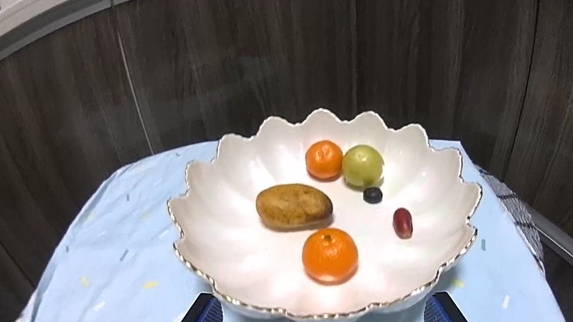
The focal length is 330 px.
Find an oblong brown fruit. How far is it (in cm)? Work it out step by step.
Location: (284, 206)
Opposite edges: (256, 208), (332, 204)
Size in pixels = √((332 − 256)² + (208 − 204)²) = 76 px
True size ≈ 7.4 cm
Depth = focal length × true size ÷ size in pixels = 330 × 7.4 ÷ 76 = 32.1 cm
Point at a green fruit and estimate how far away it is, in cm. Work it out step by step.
Location: (363, 163)
Opposite edges: (362, 144), (362, 187)
Size in pixels = 187 − 144 = 43 px
True size ≈ 4.7 cm
Depth = focal length × true size ÷ size in pixels = 330 × 4.7 ÷ 43 = 36.1 cm
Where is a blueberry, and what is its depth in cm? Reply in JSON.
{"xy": [371, 194], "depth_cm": 35.1}
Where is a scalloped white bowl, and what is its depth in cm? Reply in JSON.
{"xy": [252, 265], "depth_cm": 29.5}
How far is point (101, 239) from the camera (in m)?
0.333
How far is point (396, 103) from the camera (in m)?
0.591
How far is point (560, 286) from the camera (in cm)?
38.7
